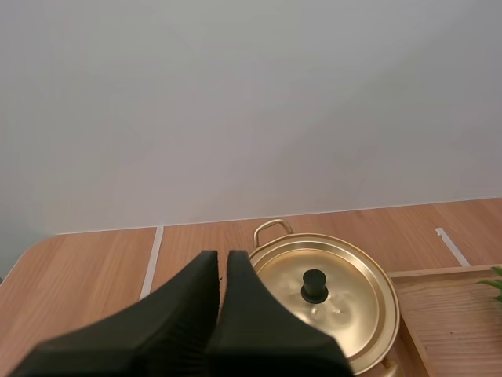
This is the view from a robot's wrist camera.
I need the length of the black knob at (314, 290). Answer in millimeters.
33 millimeters
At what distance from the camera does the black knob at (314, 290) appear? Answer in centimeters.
29.7 centimeters
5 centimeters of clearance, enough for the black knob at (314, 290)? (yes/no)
Yes
